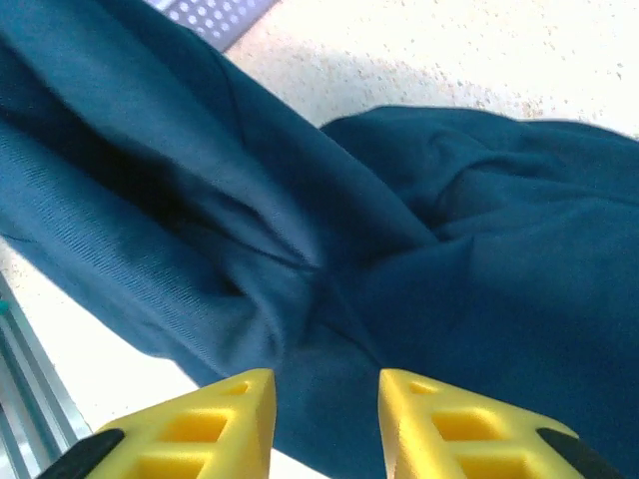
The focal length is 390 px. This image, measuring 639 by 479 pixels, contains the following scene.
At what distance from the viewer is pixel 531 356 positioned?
0.603 ft

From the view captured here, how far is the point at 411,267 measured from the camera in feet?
0.62

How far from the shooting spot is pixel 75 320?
1.150 feet

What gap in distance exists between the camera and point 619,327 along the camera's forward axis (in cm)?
17.6

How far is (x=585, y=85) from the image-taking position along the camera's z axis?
281 millimetres

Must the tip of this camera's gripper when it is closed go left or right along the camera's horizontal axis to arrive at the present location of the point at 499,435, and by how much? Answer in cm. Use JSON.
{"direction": "right", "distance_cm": 2.8}

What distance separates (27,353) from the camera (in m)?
0.36

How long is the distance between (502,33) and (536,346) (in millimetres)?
279

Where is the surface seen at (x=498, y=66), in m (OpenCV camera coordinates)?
(0.146, -0.145, 0.318)

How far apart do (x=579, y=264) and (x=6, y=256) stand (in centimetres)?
54.0

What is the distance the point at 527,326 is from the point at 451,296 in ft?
0.12

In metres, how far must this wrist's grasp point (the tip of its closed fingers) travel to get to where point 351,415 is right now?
0.07

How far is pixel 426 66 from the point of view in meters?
0.35

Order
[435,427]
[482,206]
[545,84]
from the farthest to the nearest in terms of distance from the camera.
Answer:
1. [545,84]
2. [482,206]
3. [435,427]

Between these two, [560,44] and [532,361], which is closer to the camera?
[532,361]

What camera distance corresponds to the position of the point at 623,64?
27.9 cm

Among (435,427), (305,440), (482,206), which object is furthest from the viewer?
(482,206)

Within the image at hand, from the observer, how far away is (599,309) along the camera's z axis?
0.18 metres

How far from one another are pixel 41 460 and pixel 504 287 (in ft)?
1.16

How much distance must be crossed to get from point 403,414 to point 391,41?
1.269 ft

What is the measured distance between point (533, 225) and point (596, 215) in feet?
0.10

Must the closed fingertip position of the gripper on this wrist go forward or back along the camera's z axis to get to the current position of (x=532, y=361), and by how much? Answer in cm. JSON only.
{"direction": "forward", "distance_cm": 9.0}

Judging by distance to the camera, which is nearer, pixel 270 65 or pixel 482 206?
pixel 482 206

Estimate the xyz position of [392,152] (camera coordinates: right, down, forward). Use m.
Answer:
(0.047, -0.060, 0.256)

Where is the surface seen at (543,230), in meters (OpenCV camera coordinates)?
(0.114, -0.007, 0.199)

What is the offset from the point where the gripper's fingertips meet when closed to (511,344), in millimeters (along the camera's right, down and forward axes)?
(90, 14, 94)
